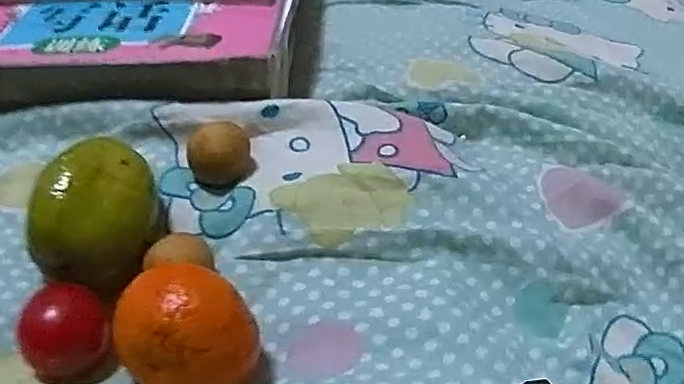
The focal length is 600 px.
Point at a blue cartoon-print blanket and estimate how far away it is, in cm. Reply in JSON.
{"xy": [530, 166], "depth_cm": 21.3}
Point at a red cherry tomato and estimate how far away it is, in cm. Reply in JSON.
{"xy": [65, 321], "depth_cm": 16.6}
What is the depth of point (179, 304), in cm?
15.2
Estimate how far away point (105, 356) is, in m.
0.175
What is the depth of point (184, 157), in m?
0.227
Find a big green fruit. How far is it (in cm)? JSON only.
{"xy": [91, 217], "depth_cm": 17.8}
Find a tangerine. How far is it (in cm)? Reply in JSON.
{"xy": [182, 330], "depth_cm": 14.9}
